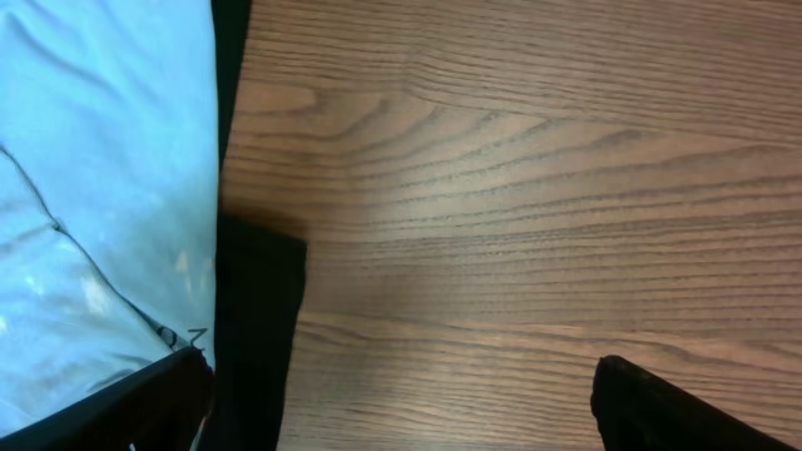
Relative to where the gripper currently aims, the light blue garment at (109, 95) lies 0.15 m to the left and 0.04 m up.
